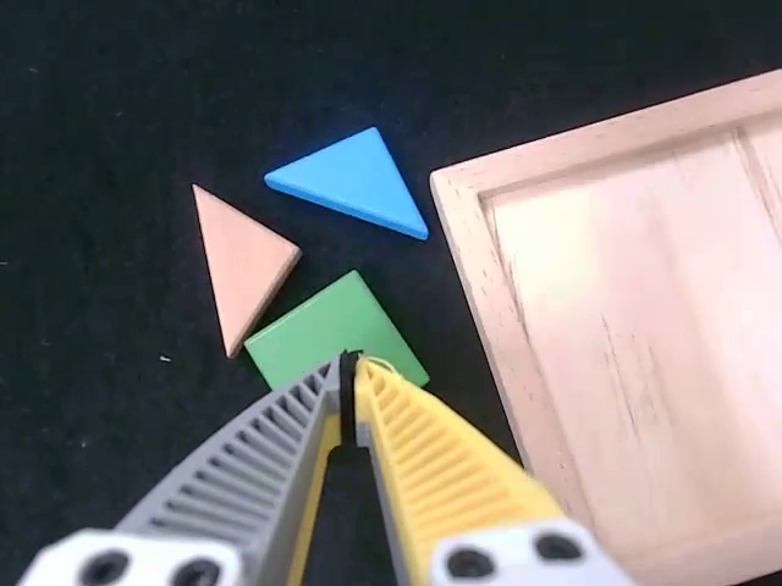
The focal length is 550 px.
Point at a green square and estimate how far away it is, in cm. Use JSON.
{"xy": [331, 333], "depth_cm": 14.3}
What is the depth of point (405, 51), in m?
0.164
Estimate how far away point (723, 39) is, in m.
0.160
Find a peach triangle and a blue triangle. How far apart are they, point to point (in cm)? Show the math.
Peach triangle: at (238, 261), depth ≈ 14.7 cm
Blue triangle: at (348, 183), depth ≈ 15.1 cm
Difference in the image plane ≈ 3.6 cm
Depth difference = 15.1 - 14.7 = 0.4 cm
Straight-line distance = √(difference in the image plane² + depth difference²) = √(3.6² + 0.4²) = 3.6 cm
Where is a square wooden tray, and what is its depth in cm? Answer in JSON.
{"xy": [471, 202], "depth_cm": 15.0}
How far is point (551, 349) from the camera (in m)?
0.144
